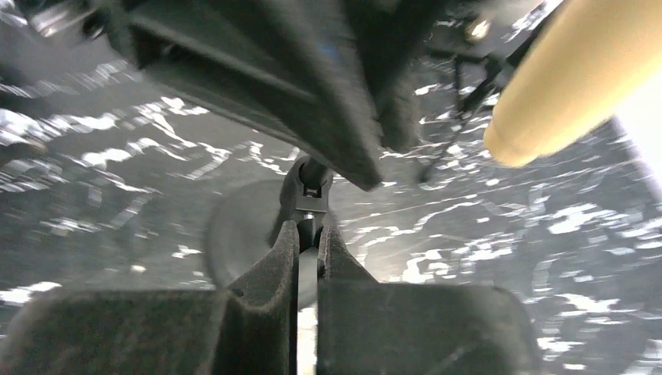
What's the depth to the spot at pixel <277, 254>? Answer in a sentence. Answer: The depth is 10.5 cm.
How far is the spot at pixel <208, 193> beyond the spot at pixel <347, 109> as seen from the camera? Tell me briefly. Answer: About 20.2 cm further away.
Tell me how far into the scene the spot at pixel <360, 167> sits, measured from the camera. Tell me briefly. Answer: 10.2 cm, roughly.
